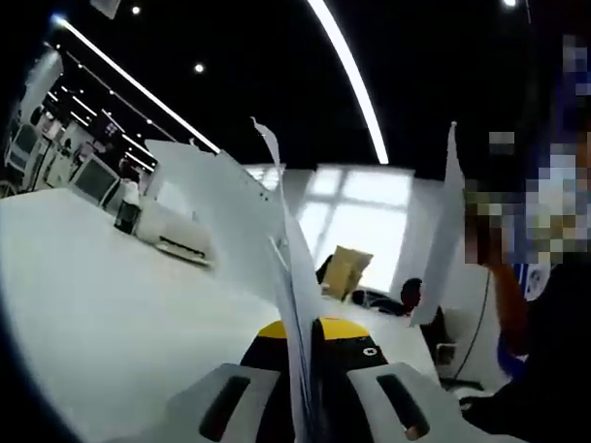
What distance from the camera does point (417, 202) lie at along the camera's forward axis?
95.43 inches

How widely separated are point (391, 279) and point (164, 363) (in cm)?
254.4

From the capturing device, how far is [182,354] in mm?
152

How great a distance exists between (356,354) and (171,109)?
4.295 meters

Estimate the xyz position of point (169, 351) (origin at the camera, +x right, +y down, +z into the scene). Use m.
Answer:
(-0.128, 0.128, 0.144)

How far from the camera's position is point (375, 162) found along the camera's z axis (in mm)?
3036

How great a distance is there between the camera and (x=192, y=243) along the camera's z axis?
2.533ft

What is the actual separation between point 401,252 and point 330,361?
8.570ft

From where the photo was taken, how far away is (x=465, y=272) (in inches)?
67.88

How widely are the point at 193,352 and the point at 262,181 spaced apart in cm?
415.7

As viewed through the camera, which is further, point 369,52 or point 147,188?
point 147,188

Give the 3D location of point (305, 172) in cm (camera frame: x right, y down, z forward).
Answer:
(17.4, -90.7, 368.7)

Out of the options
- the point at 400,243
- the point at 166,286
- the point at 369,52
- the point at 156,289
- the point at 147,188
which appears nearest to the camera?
the point at 156,289

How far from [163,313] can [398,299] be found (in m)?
2.470

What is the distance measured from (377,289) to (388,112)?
2261mm

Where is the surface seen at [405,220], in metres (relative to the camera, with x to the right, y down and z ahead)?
(1.443, -0.014, 2.431)

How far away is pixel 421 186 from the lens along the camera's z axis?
247.9 centimetres

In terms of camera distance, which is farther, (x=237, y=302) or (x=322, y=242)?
(x=322, y=242)

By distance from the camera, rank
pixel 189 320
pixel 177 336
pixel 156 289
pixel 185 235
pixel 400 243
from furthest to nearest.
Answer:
pixel 400 243
pixel 185 235
pixel 156 289
pixel 189 320
pixel 177 336

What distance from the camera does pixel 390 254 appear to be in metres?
2.363

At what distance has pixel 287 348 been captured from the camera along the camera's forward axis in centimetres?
7.6

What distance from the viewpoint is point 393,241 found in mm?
2410

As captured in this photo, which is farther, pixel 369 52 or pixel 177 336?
pixel 369 52
